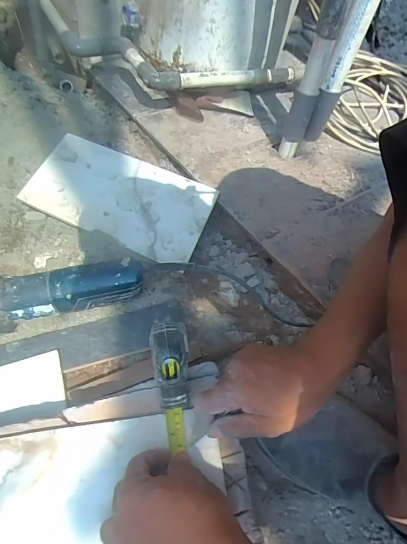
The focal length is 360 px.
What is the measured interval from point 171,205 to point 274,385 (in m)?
0.367

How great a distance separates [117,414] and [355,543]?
0.993ft

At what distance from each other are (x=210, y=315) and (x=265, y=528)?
253mm

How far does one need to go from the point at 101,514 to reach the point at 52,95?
2.375 ft

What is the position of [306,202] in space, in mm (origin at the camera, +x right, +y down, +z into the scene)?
(183, -123, 646)

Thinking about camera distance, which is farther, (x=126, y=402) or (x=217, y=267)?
(x=217, y=267)

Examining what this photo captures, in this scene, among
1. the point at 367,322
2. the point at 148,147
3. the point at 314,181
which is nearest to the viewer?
the point at 367,322

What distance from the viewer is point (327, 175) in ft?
2.299

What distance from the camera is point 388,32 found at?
3.652 ft

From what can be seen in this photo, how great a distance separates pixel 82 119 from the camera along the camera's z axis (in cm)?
72.9

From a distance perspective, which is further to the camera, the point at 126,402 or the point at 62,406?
the point at 62,406

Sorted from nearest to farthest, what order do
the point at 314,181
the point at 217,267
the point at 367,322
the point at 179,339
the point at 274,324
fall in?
the point at 367,322, the point at 179,339, the point at 274,324, the point at 217,267, the point at 314,181

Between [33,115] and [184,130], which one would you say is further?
[184,130]

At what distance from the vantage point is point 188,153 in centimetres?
70.1

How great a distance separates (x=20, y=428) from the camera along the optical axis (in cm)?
37.1

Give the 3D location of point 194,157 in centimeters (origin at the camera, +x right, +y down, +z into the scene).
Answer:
(-1.8, -21.8, 69.5)

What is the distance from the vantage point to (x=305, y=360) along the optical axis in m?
0.329

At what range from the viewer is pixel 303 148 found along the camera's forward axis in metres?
0.738

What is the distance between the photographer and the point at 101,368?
48.9 centimetres

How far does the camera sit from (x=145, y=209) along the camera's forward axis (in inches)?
23.25

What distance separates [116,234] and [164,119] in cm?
34.6

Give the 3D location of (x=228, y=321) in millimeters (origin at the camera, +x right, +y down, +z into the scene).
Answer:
(36, 69, 511)

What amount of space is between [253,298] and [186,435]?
0.245m
